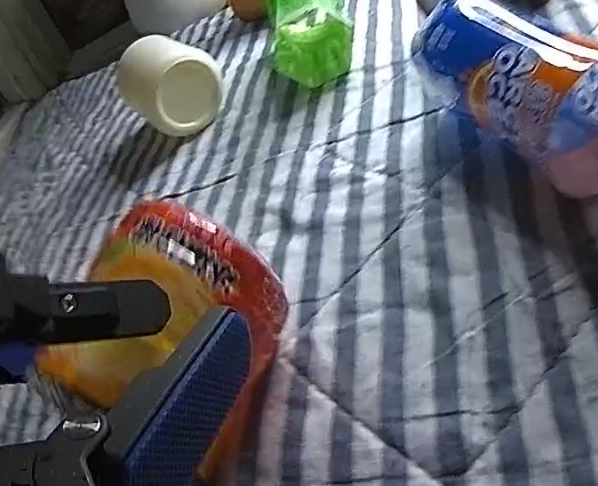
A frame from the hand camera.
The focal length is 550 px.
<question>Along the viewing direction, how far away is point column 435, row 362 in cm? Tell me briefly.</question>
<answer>About 21 centimetres.</answer>
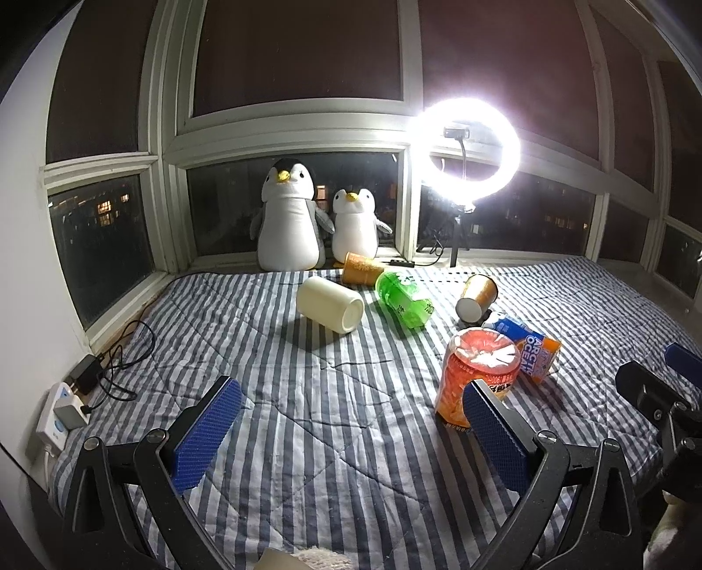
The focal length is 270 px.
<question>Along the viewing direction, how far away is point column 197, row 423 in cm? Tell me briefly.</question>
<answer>About 8 centimetres.</answer>
